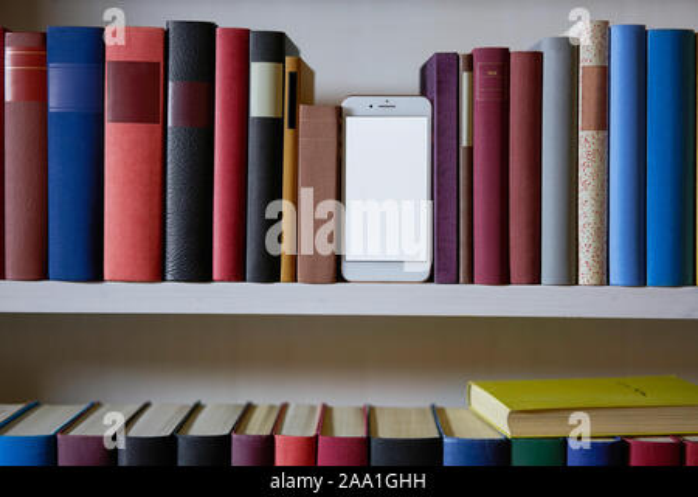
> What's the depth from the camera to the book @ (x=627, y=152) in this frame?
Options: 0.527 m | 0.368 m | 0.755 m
0.755 m
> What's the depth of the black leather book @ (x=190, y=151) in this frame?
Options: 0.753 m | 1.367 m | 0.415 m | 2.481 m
0.753 m
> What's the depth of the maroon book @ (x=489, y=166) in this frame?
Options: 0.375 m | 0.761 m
0.761 m
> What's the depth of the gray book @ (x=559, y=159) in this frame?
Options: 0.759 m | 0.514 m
0.759 m
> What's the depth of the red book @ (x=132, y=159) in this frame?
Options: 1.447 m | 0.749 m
0.749 m
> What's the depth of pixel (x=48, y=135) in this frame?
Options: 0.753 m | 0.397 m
0.753 m
